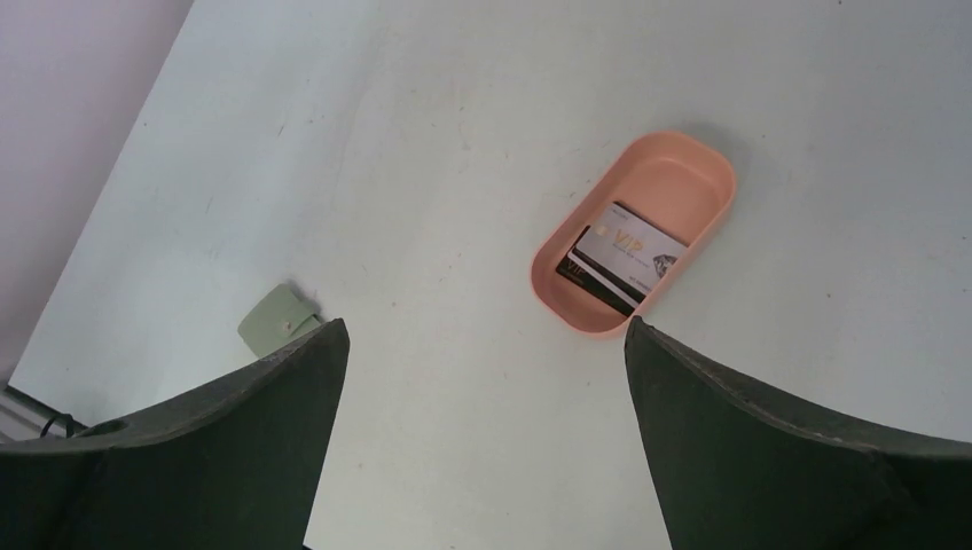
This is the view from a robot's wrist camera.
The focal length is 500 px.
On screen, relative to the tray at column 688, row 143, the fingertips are lower.
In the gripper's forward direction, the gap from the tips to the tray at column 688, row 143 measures 271 mm.
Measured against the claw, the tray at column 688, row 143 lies right.
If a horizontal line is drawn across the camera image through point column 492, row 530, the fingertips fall above it.
